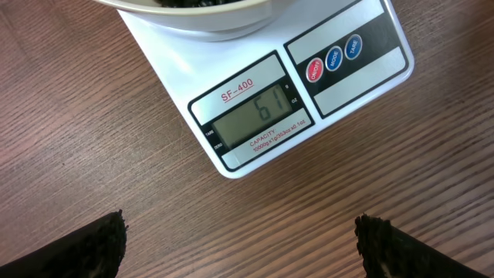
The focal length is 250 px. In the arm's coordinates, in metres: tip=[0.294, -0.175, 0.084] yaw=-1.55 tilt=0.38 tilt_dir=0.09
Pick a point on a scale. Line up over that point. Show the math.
Scale: pixel (263, 87)
Going straight down, the gripper lands at: (250, 175)
Offset right in the image: about 0.008 m
Offset up in the image: about 0.063 m
Image right, in the arm's axes = (cos(yaw), sin(yaw)) = (cos(-1.55), sin(-1.55)) = (0.021, -1.000)
Image up, in the arm's axes = (-sin(yaw), cos(yaw)) = (1.000, 0.021)
Move = offset right * image right + offset up * image up = 0.008 * (0.021, -1.000) + 0.063 * (1.000, 0.021) = (0.063, -0.007) m
Goal = tip + move = (0.294, -0.175) + (0.063, -0.007) = (0.357, -0.182) m
Distance to move = sqrt(0.063^2 + (-0.007)^2) = 0.063 m
Lined up before the move (within 0.02 m)? 0.063 >= 0.02, so no
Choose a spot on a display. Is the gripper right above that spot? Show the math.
Display: pixel (265, 109)
Going straight down, the gripper lands at: (250, 175)
Offset right in the image: about 0.009 m
Offset up in the image: about 0.049 m
Image right, in the arm's axes = (cos(yaw), sin(yaw)) = (cos(-1.55), sin(-1.55)) = (0.021, -1.000)
Image up, in the arm's axes = (-sin(yaw), cos(yaw)) = (1.000, 0.021)
Move = offset right * image right + offset up * image up = 0.009 * (0.021, -1.000) + 0.049 * (1.000, 0.021) = (0.049, -0.008) m
Goal = tip + move = (0.294, -0.175) + (0.049, -0.008) = (0.343, -0.183) m
Distance to move = sqrt(0.049^2 + (-0.008)^2) = 0.050 m
Lined up (within 0.02 m)? 0.050 >= 0.02, so no
